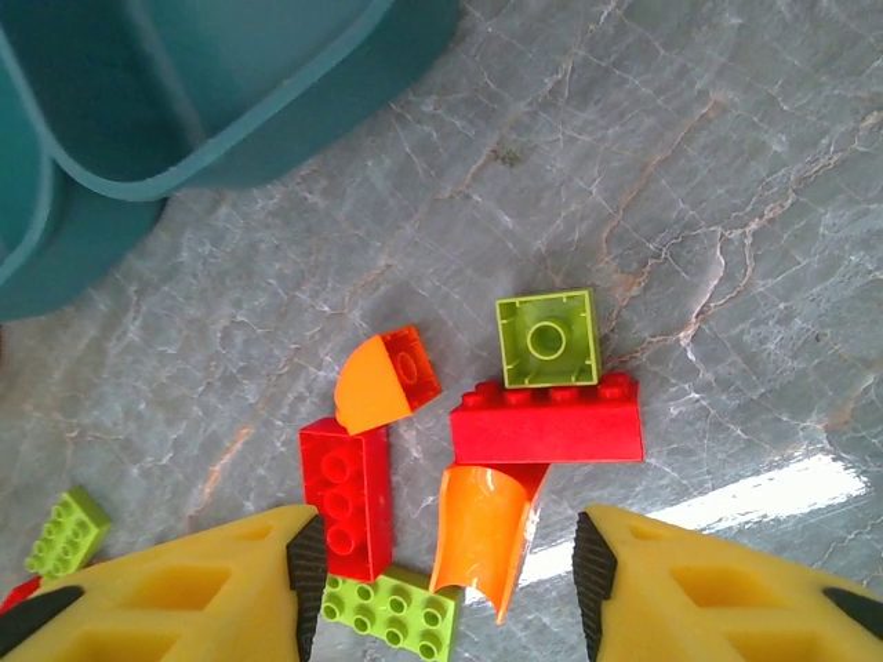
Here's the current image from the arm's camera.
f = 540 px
To back off from the long red brick located at [545, 421], should the gripper slide right or left?
left

Lateral avoidance of the curved orange brick located at [483, 530]: which direction should the gripper move?
left

To avoid the square green brick located at [548, 338], does the gripper go right or left?
left

Is a 20cm forward movement of the gripper going to undershoot the curved orange brick located at [483, 530] with the fingertips? Reply YES or NO.
NO.

quick one: in the image, would the curved orange brick located at [483, 530] go down or up to get to the long red brick located at [545, 421]?
up

